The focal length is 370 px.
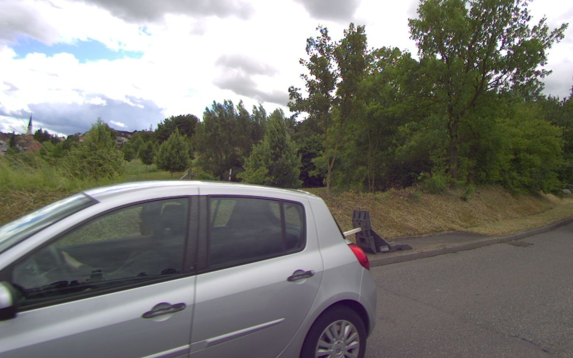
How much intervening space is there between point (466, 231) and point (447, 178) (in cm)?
569

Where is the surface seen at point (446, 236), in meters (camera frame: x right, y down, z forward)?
(3.79, 1.32, 8.78)

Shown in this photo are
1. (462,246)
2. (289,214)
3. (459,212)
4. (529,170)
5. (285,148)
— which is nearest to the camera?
(289,214)

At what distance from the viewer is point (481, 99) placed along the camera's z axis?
1448cm

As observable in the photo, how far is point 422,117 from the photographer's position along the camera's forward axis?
1565 cm

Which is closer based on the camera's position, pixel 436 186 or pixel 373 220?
pixel 373 220

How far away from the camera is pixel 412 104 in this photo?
55.1 feet

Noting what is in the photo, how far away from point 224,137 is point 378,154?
148 ft

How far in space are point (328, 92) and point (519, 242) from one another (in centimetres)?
697

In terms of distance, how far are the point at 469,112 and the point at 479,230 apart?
7.19 meters

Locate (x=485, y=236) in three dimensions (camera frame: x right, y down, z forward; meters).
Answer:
(4.88, 1.37, 9.07)

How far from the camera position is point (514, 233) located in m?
10.1

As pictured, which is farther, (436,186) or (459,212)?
(436,186)

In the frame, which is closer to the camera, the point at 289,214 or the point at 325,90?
the point at 289,214

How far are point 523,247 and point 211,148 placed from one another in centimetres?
6032

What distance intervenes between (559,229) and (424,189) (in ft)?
13.2

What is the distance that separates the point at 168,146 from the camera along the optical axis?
4845cm

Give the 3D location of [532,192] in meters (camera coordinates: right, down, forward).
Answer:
(13.05, 0.68, 19.59)

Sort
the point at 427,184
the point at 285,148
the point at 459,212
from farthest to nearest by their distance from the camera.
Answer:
the point at 285,148
the point at 427,184
the point at 459,212

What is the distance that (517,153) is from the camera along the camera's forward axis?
59.6ft

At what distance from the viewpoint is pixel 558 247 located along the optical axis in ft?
27.2

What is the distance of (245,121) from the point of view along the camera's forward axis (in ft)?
213

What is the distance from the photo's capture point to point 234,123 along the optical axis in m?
64.0
